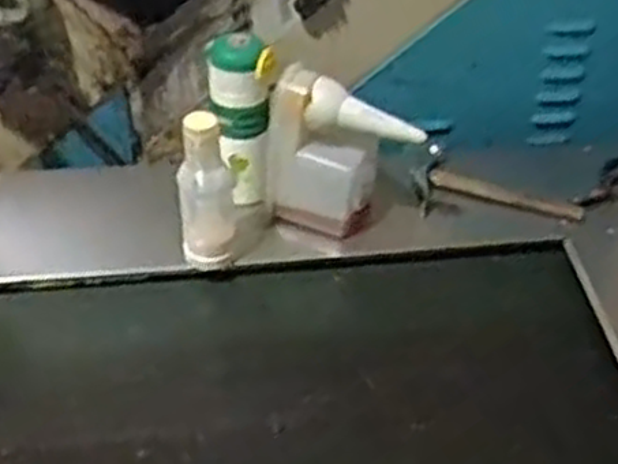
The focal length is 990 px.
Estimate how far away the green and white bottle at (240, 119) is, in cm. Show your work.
Endpoints: (238, 31), (252, 209)
True span ≈ 22.1 cm
Span in pixels = √((252 - 238)² + (209 - 31)²) = 179 px
Distance = focal length · true span / span in pixels = 990 · 22.1 / 179 = 122.2 cm
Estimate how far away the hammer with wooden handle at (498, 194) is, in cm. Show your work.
Endpoints: (415, 186), (582, 208)
True span ≈ 22.9 cm
Span in pixels = √((582 - 415)² + (208 - 186)²) = 168 px
Distance = focal length · true span / span in pixels = 990 · 22.9 / 168 = 134.9 cm
